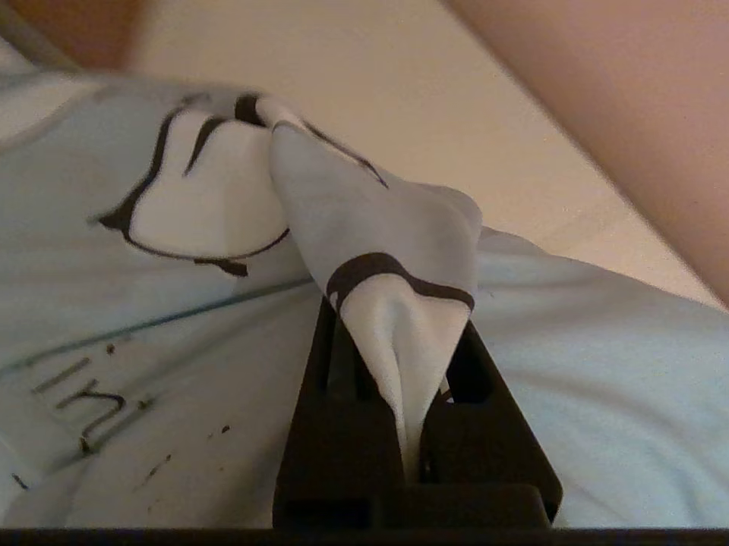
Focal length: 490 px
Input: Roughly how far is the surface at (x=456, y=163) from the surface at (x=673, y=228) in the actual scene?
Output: They're about 28.6 centimetres apart.
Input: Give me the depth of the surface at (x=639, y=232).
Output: That's 56.4 centimetres.
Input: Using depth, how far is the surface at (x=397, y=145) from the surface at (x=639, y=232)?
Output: 29.9 centimetres or so.
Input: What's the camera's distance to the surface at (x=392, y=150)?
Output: I'd estimate 62.7 centimetres.
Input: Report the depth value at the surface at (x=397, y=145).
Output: Estimated at 62.1 centimetres.
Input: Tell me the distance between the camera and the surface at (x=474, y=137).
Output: Somewhere near 57.8 centimetres.
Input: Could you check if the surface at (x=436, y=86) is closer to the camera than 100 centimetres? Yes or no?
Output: yes
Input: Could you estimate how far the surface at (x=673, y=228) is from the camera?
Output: Somewhere near 62.1 centimetres.
